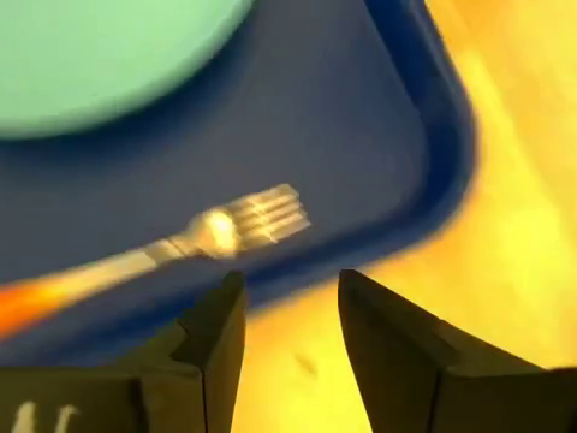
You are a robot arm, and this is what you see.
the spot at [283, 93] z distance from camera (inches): 9
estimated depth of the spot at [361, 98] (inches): 9
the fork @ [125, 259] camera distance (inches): 7
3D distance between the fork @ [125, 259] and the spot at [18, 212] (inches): 2
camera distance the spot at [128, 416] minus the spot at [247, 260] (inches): -7
